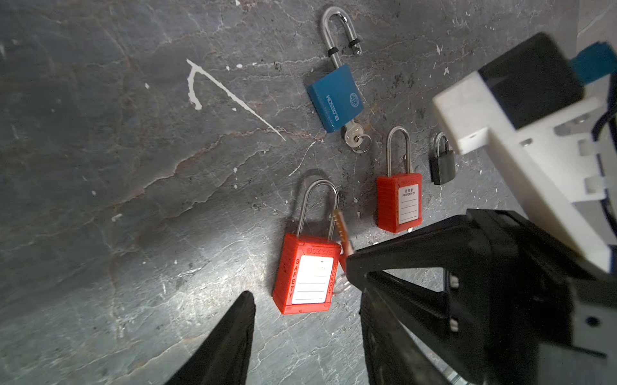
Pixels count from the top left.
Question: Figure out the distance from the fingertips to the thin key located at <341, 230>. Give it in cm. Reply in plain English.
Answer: Measured at the fingertips, my distance to the thin key located at <341, 230> is 8.0 cm.

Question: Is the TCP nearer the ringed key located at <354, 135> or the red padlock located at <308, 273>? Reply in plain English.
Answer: Between the ringed key located at <354, 135> and the red padlock located at <308, 273>, the closer to the fingers is the red padlock.

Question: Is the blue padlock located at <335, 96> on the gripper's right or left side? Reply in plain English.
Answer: Measured against the claw, the blue padlock located at <335, 96> lies right.

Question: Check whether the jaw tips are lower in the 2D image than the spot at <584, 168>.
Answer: Yes.

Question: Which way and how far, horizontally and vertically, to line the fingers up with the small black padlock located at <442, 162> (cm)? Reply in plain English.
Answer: In the plane perpendicular to the gripper's axis, the tool must move to align with the small black padlock located at <442, 162> by 14.7 cm right and 0.1 cm up.

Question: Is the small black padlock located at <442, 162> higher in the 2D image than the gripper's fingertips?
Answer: Yes.

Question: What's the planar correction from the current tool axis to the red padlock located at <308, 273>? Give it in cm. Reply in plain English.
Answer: The in-plane displacement from the gripper axis to the red padlock located at <308, 273> amounts to 0.2 cm right and 3.0 cm down.

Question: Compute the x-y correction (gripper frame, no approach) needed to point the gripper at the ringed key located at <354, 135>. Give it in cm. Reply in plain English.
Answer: The in-plane displacement from the gripper axis to the ringed key located at <354, 135> amounts to 3.9 cm right and 4.2 cm up.

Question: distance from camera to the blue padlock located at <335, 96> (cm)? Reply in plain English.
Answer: From the lens, the blue padlock located at <335, 96> is about 15.2 cm away.

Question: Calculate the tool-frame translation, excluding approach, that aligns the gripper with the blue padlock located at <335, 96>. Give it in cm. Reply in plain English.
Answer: To center the blue padlock located at <335, 96> on the tool axis, the gripper moves 2.1 cm right and 7.0 cm up.

